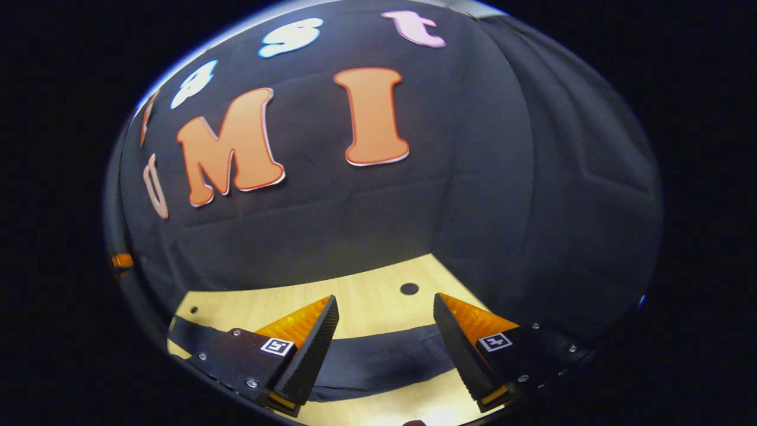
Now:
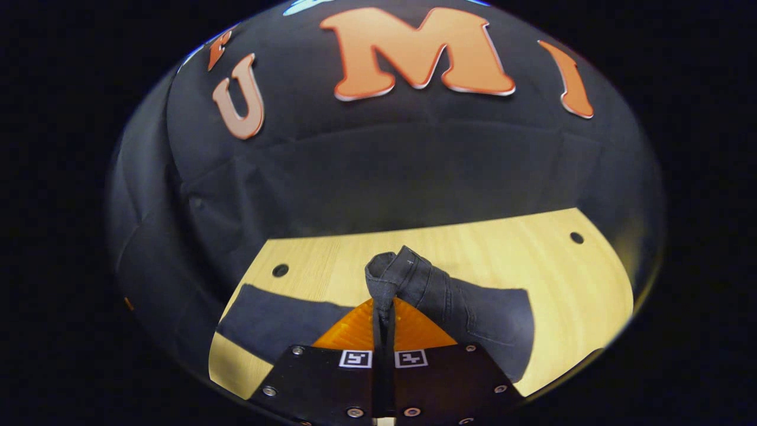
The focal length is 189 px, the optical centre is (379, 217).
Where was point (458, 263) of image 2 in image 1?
hidden
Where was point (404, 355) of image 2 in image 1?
on the gripper
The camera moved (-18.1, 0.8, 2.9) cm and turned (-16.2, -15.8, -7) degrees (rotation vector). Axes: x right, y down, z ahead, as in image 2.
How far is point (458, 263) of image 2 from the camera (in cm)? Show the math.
In image 1: hidden, so can't triangulate
Depth ≈ 37.9 cm
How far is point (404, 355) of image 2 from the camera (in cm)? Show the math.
In image 1: it moves with the camera, so can't triangulate
Depth ≈ 6.4 cm
